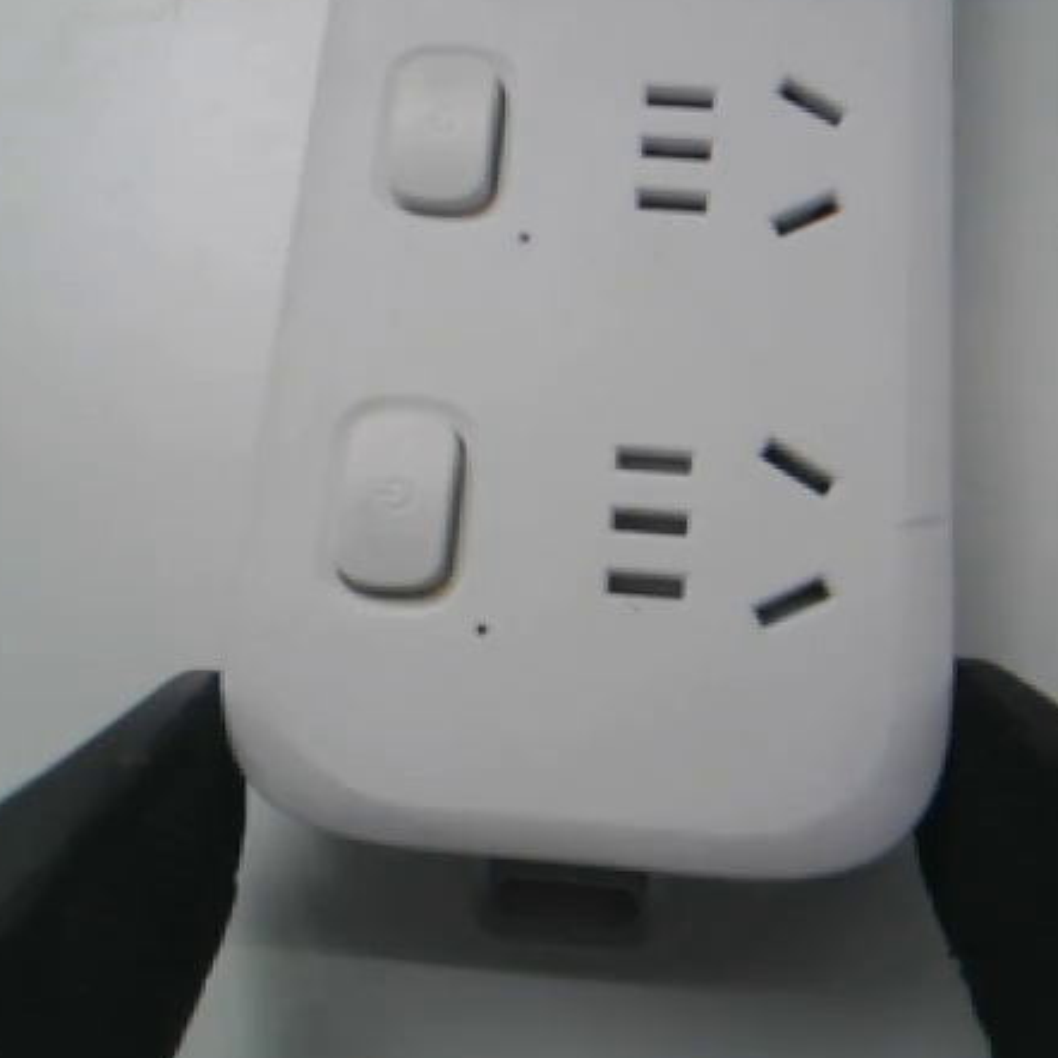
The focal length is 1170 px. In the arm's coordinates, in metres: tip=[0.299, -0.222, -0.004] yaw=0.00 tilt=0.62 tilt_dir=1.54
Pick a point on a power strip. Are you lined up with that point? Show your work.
Power strip: at (594, 585)
Where the gripper would land if lowered straight down: (588, 799)
Error right in the image: about -0.001 m
Error up in the image: about 0.018 m
Image right, in the arm's axes = (cos(yaw), sin(yaw)) = (cos(0.00), sin(0.00)) = (1.000, 0.000)
Image up, in the arm's axes = (-sin(yaw), cos(yaw)) = (0.000, 1.000)
Move = error right * image right + error up * image up = -0.001 * (1.000, 0.000) + 0.018 * (0.000, 1.000) = (-0.001, 0.018) m
Goal = tip + move = (0.299, -0.222) + (-0.001, 0.018) = (0.298, -0.204) m
Length of the move = sqrt((-0.001)^2 + 0.018^2) = 0.018 m
Lined up (within 0.02 m)? 0.018 < 0.02, so yes
